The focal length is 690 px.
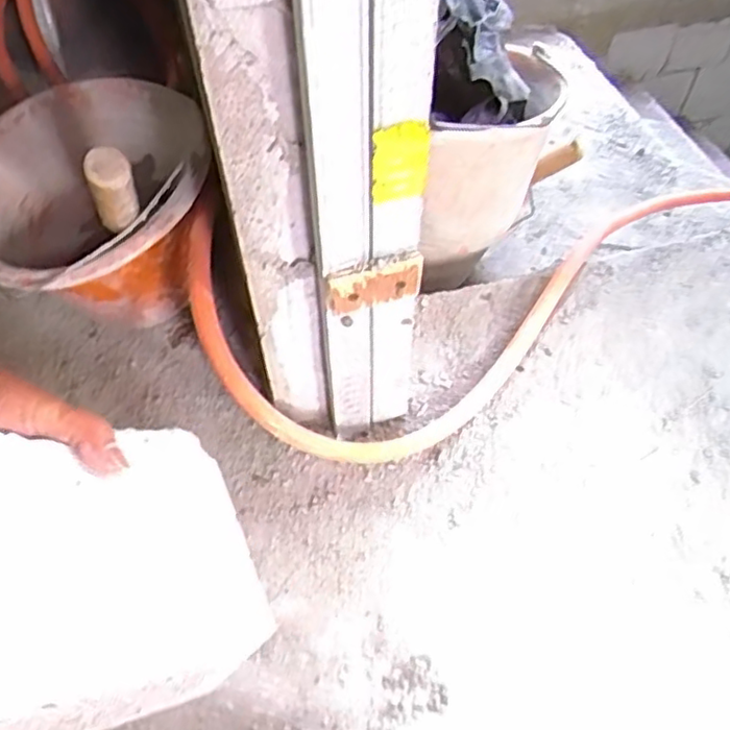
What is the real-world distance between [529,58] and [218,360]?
52.1cm

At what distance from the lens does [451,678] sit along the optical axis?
1.822 ft

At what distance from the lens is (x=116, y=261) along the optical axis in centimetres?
58.8

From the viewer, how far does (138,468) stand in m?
0.447

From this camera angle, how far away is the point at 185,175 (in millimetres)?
612

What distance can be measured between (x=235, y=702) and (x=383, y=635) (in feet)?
0.420

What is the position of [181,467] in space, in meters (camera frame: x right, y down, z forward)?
(-0.122, 0.068, 0.461)

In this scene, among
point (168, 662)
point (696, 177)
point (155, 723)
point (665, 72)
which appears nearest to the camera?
point (168, 662)

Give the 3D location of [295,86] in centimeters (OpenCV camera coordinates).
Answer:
(-3.8, -15.5, 38.4)

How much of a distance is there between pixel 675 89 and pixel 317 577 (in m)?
2.054

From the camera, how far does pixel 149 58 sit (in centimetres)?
98.2

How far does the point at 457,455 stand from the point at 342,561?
0.485 ft

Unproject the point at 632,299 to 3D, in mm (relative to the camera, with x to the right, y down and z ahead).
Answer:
(302, -74, 781)

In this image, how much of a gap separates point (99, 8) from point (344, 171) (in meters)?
0.745

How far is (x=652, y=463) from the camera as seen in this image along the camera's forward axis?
66.2 cm

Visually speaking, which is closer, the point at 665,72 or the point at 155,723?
the point at 155,723

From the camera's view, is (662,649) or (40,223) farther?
(40,223)

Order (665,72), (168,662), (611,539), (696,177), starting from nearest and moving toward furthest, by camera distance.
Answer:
(168,662), (611,539), (696,177), (665,72)

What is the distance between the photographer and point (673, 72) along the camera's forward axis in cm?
201.8

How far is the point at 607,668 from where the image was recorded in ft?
1.837

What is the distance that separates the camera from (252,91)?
376 millimetres

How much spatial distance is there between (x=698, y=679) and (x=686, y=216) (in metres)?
0.757

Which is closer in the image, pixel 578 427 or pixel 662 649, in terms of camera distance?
pixel 662 649
